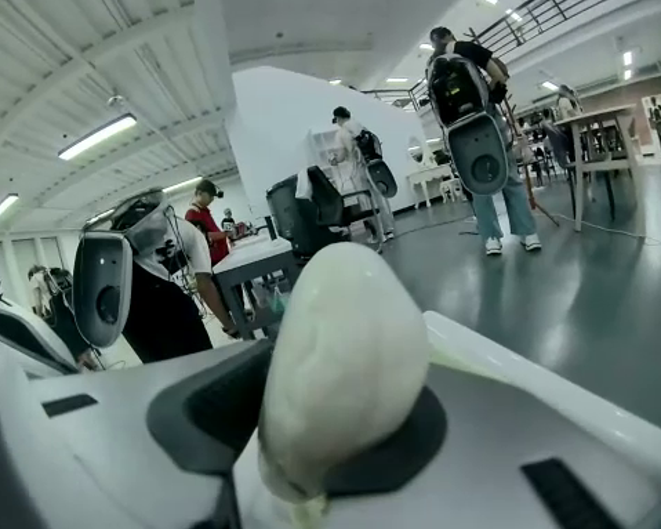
Seen from the camera, the surface at (261, 209) lies at a depth of 2.7 metres.
From where the picture was taken, the surface at (269, 75) is about 2.6 metres away.
In this image, the depth of the surface at (240, 312) is roughly 1.0 metres.
The surface at (170, 108) lies at a distance from the surface at (269, 75) of about 1.9 metres.
Relative to the camera, the surface at (170, 108) sits at a depth of 1.8 metres.
Measured point to point, the surface at (261, 209) and the surface at (275, 145) are 1.1 metres apart.
From where the picture was taken, the surface at (275, 145) is about 2.8 metres away.
Seen from the camera, the surface at (279, 305) lies at a depth of 1.1 metres.
